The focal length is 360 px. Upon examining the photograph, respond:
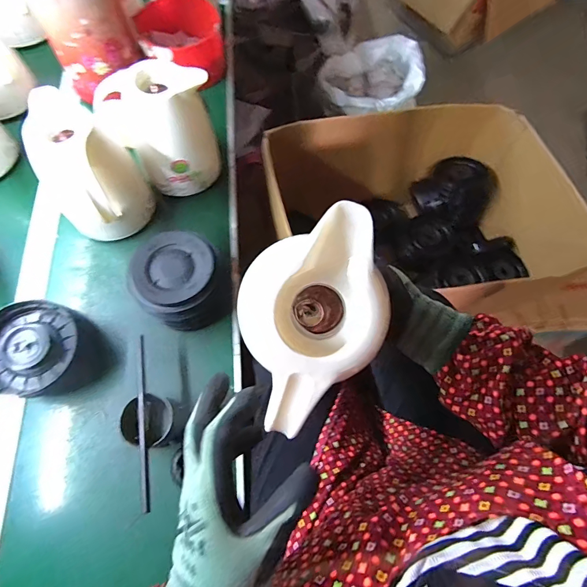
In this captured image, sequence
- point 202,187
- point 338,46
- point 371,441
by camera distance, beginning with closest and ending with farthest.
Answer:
point 371,441, point 202,187, point 338,46

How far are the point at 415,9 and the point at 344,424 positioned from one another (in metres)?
2.377

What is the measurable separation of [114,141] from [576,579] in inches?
27.28

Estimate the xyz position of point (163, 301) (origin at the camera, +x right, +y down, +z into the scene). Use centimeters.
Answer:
(-19.2, 1.2, 53.4)

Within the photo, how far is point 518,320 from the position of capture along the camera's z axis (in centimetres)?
101.2

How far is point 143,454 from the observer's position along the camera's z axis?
46.9cm

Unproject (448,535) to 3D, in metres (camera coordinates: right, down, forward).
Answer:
(0.109, 0.169, 0.254)

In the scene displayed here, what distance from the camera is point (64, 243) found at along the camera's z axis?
645 mm

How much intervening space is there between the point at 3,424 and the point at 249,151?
38.08 inches

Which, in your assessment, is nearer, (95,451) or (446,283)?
(95,451)

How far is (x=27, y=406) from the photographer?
1.709 ft

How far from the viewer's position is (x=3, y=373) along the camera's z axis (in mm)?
492

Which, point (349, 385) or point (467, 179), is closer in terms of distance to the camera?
point (349, 385)

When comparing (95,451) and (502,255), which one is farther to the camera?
(502,255)

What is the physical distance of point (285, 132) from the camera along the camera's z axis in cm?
96.7

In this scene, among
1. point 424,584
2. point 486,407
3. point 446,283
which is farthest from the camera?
point 446,283

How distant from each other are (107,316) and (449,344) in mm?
517

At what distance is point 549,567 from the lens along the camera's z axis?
0.215 metres

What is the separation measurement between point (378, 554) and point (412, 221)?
92.6 centimetres

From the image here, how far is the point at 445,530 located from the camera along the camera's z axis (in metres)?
0.258

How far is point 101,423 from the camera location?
1.733 ft

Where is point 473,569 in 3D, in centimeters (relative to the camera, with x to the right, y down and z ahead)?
(11.6, 17.9, 23.4)

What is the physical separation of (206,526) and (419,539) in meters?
0.151
